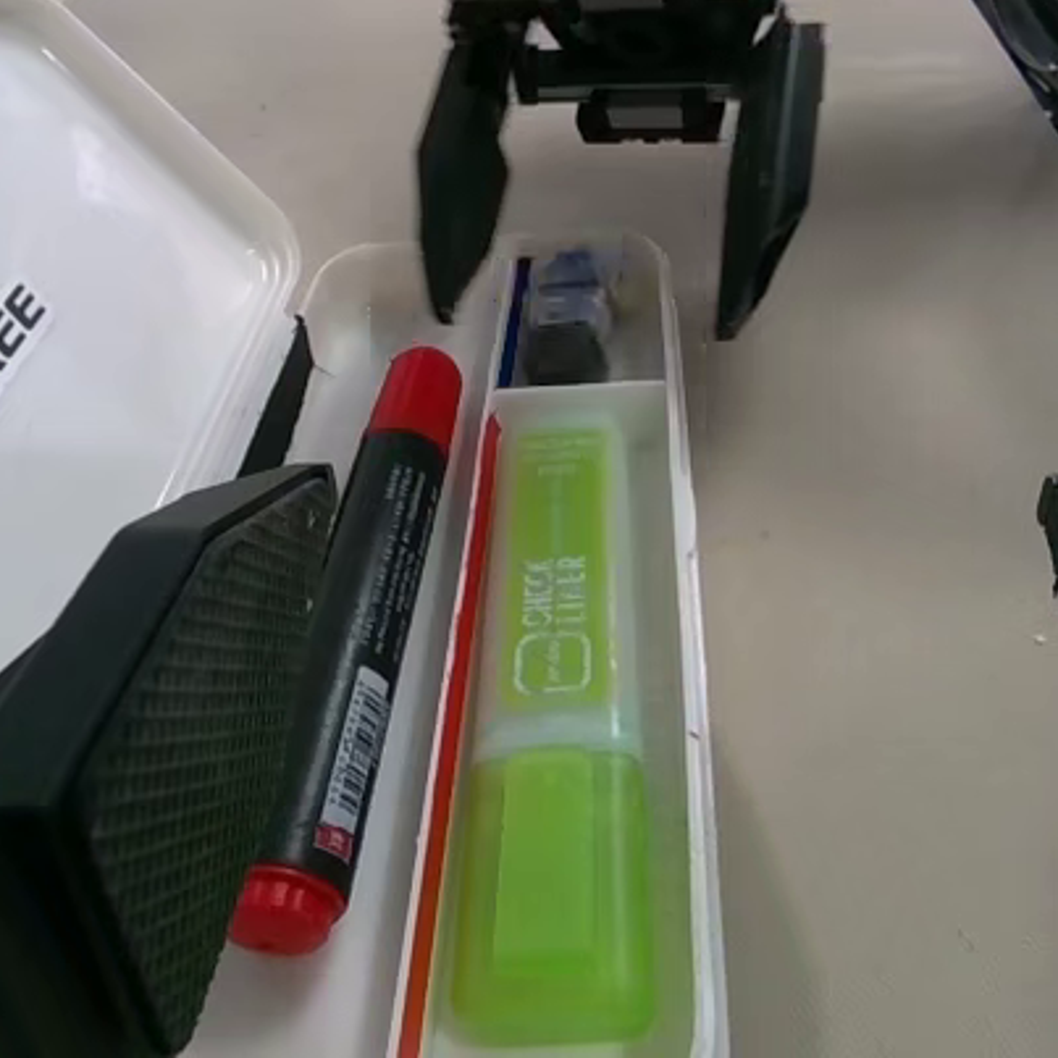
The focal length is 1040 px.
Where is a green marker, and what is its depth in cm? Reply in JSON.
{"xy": [555, 888], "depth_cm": 14.1}
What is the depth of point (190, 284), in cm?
22.4
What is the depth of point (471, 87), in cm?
22.9
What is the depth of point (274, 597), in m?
0.086
